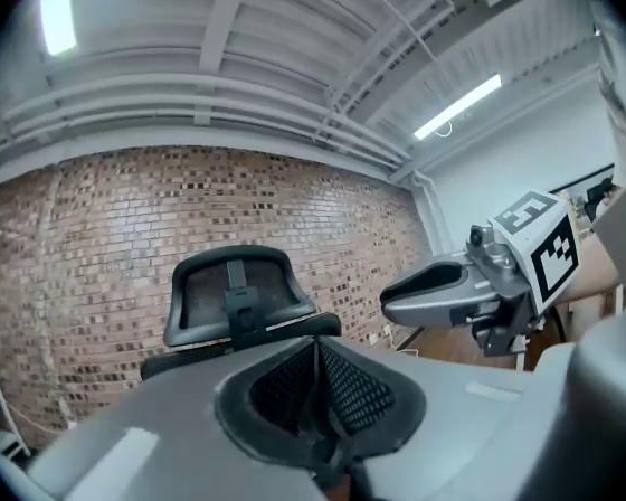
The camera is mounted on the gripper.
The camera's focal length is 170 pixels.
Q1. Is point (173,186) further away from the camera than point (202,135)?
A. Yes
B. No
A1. B

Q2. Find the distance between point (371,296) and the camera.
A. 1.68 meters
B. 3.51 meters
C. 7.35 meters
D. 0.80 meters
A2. A

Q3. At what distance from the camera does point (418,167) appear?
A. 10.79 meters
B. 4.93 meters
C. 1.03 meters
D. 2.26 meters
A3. D

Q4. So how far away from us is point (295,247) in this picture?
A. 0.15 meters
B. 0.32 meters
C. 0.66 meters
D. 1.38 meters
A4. D

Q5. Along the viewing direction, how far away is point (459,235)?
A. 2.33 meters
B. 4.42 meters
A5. A

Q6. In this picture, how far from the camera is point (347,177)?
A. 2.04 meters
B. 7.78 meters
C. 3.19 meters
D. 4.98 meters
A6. A

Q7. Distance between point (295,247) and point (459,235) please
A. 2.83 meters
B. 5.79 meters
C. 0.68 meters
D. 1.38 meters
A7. A

